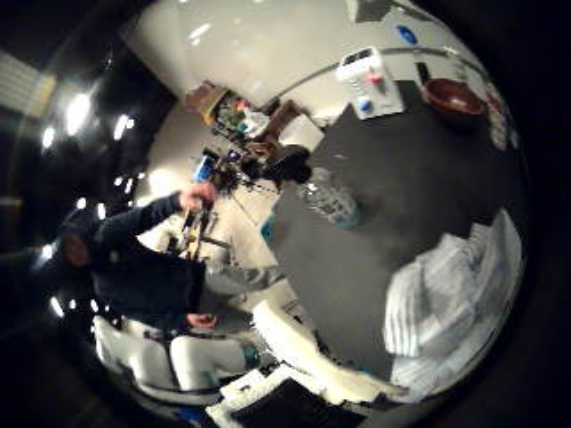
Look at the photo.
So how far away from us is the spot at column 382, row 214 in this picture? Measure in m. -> ~0.237 m.
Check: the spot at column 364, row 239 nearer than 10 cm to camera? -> No.
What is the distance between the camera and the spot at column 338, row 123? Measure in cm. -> ~45.4 cm.
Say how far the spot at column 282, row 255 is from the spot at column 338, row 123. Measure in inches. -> ~20.8 in.
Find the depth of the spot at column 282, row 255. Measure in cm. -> ~37.7 cm.
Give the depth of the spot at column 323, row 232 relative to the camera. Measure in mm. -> ~315 mm.
